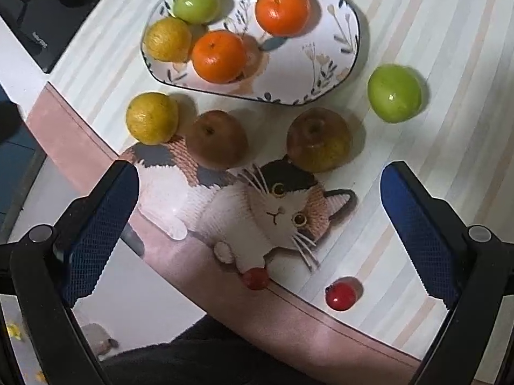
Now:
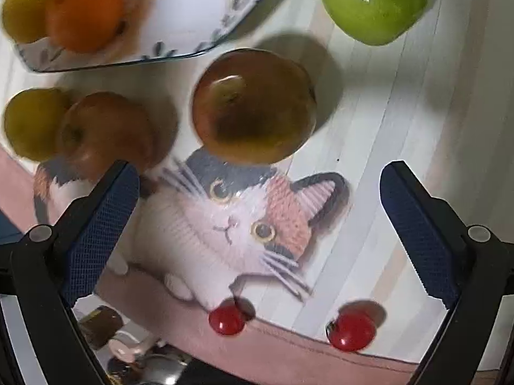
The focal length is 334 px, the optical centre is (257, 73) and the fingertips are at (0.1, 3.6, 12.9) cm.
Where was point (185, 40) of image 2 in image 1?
[285, 96]
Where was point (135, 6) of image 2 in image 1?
[251, 65]
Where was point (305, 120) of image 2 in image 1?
[346, 155]
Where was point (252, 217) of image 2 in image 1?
[294, 209]
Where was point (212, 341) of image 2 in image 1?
[232, 300]
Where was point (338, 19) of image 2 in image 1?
[373, 106]
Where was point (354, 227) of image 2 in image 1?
[354, 227]
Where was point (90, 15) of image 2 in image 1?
[230, 63]
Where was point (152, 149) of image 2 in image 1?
[242, 155]
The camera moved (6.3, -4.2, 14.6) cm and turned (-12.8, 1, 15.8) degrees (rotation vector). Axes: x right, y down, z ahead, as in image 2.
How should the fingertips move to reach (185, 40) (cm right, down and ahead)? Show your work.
Same point in image 1: (285, 96)
Lens distortion: small
Corrected for the turn = (285, 96) rotated by (12.8, -1, -15.8) degrees = (274, 14)
Parallax in x = 274 - 185 = 89 px
Pixels from centre = 274 - 257 = 17 px
Depth = (focal length * move right - pixels from centre * move ahead) / parallax = (334 * 6.3 - 17 * 14.6) / 89 = (2104.2 - 248.2) / 89 = 1856 / 89 = 20.9 cm
Right of the camera = (x - centre x) * depth / focal length = (185 - 257) * 20.9 / 334 = -4.5 cm
Down from the camera = (y - centre y) * depth / focal length = (40 - 73) * 20.9 / 334 = -2.1 cm
From the fingertips = (right, down, depth) - fingertips = (-4.5, -2.1, 20.9) - (0.1, 3.6, 12.9) = (-4.6, -5.7, 8.0) cm
If I closed now, would that point be between the fingertips? no
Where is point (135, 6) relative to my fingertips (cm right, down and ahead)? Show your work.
Same point in image 1: (251, 65)
Lens distortion: too large to triangulate
Depth by eye ≈ 23.4 cm
Right of the camera ≈ -9.1 cm
Down from the camera ≈ -5.0 cm
From the fingertips = (right, down, depth) - fingertips = (-9.1, -5.0, 23.4) - (0.1, 3.6, 12.9) = (-9.2, -8.6, 10.5) cm
If I closed now, would that point be between the fingertips? no
